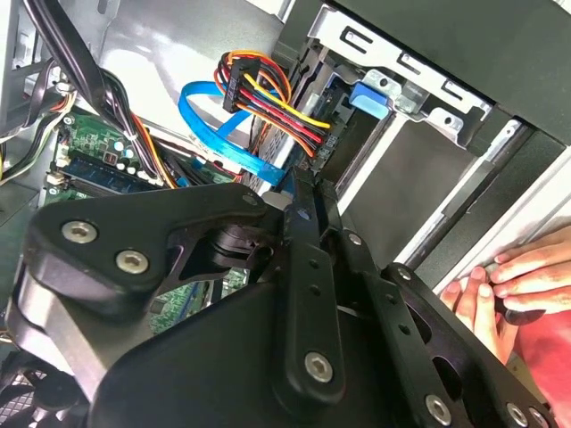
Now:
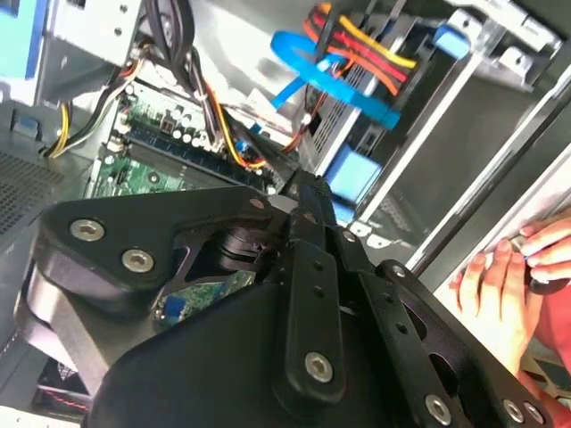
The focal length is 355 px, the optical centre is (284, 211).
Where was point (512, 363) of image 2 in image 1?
hidden
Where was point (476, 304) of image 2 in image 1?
hidden
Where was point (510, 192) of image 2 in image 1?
[446, 258]
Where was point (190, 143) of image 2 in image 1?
[135, 174]
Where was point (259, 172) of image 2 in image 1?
hidden
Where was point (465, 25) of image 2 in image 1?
[383, 83]
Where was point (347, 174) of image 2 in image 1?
hidden
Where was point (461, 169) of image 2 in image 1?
[403, 223]
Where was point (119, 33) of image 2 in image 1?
out of view
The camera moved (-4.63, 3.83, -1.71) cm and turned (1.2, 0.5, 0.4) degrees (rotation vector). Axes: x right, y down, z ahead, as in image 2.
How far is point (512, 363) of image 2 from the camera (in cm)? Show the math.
Match in image 1: hidden, so can't triangulate
Depth ≈ 44.5 cm
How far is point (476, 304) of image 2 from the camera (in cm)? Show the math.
Match in image 1: hidden, so can't triangulate
Depth ≈ 44.5 cm
